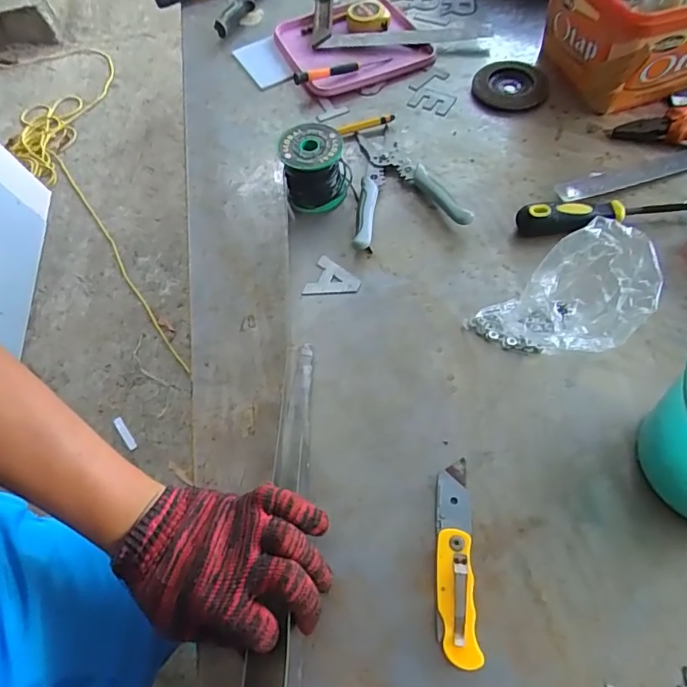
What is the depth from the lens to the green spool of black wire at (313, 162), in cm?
56.3
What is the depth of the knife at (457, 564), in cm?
38.3
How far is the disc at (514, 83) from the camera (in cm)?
66.5
